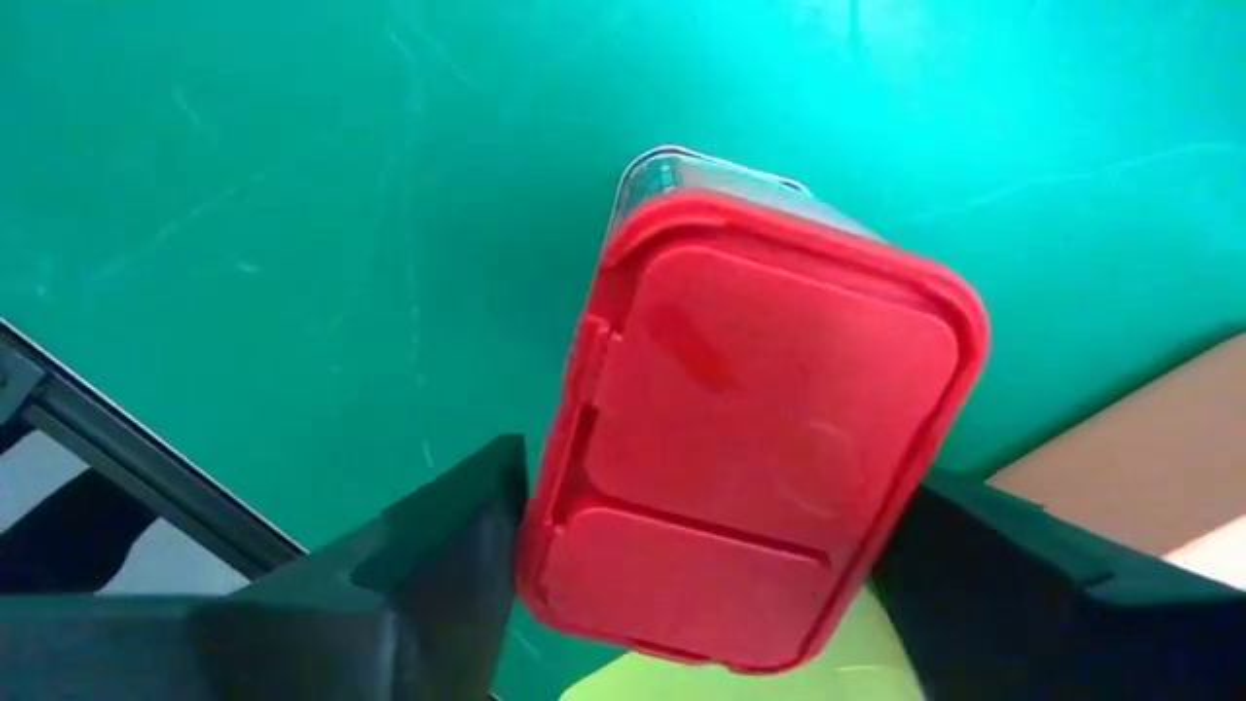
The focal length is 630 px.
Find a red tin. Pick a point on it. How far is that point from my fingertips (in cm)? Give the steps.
Where the fingertips would meet: pixel (691, 461), depth ≈ 10.9 cm
Red tin: pixel (760, 458), depth ≈ 7.7 cm
Ahead = object depth - fingertip depth = 7.7 - 10.9 = -3.2 cm
Right of the fingertips ≈ 0.5 cm
Down from the fingertips ≈ -0.6 cm
Straight-line distance = √(ahead² + right² + down²) = √((-3.2)² + 0.5² + (-0.6)²) = 3.3 cm
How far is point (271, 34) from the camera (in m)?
0.134
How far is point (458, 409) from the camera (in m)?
0.167
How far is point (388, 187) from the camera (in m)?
0.146
